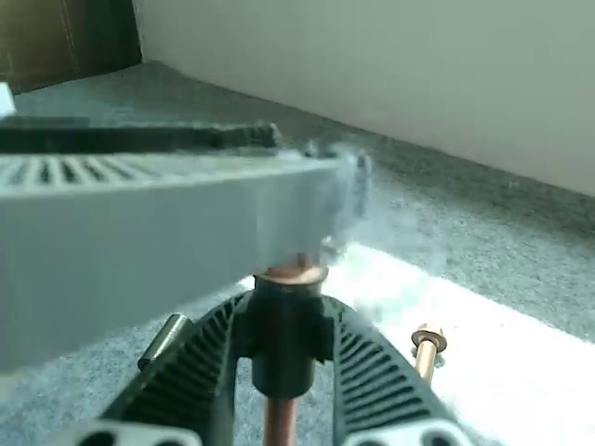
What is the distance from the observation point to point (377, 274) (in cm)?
30.4

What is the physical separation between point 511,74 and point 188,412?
0.415m

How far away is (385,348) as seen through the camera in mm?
98

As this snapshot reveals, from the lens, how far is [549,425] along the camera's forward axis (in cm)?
21.5

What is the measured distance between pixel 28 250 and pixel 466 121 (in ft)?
1.474

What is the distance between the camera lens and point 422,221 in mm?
360

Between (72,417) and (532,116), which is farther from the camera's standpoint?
(532,116)

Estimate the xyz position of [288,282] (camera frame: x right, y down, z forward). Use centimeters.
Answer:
(-0.5, 1.5, 10.7)

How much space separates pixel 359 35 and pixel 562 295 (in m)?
0.330

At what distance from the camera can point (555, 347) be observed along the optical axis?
0.255 metres

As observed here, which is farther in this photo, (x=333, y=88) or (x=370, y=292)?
(x=333, y=88)

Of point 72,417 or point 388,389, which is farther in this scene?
point 72,417

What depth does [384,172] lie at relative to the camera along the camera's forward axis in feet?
1.408

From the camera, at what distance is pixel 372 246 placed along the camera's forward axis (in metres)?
0.330

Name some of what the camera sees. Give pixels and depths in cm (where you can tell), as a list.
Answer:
- loose bolt (428, 347): 23.8 cm
- spare sleeve (166, 340)
- dark sleeve (284, 344): 11.3 cm

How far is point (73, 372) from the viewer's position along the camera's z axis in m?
0.234

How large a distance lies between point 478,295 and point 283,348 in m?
0.217

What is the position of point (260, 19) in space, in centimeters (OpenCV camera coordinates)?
(-5.9, -25.7, 52.8)
